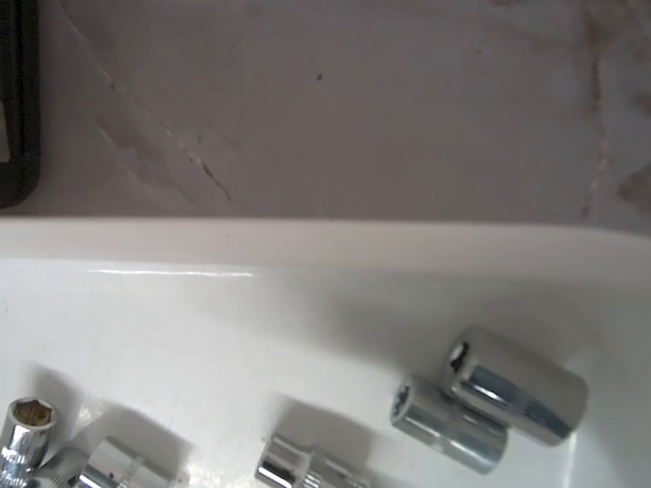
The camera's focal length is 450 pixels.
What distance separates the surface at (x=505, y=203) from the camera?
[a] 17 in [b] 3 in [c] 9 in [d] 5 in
[d]
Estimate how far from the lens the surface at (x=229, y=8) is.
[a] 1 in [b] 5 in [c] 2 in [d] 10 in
[b]
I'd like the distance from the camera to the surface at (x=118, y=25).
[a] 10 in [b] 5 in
[b]
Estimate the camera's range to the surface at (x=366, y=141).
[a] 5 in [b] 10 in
[a]
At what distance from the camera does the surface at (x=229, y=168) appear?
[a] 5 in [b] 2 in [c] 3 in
[a]
